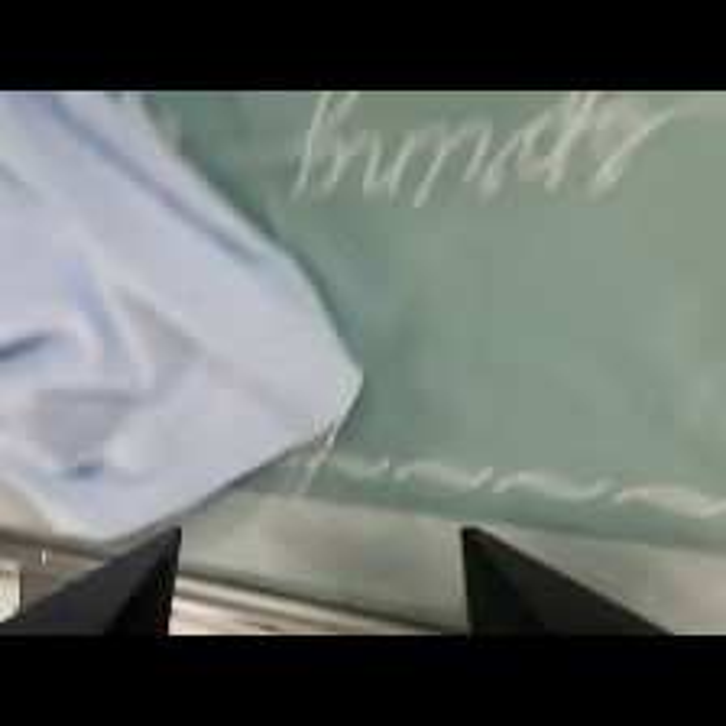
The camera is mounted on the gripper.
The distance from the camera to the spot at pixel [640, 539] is 24.5 centimeters.
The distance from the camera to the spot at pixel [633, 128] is 18.4 centimeters.
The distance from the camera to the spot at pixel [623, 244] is 19.9 centimeters.
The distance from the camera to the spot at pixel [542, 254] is 20.9 centimeters.
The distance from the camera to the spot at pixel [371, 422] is 26.5 centimeters.
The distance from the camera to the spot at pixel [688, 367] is 20.9 centimeters.
